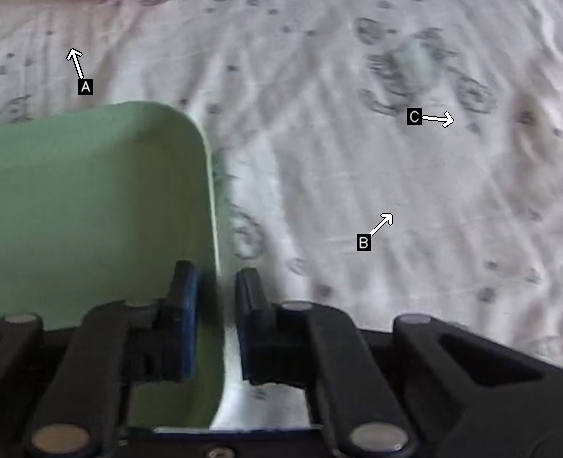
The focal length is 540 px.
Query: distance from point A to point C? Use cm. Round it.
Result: About 18 cm.
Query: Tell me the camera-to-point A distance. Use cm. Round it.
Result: About 24 cm.
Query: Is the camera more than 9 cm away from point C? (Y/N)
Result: Y
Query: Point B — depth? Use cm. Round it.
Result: It's about 18 cm away.
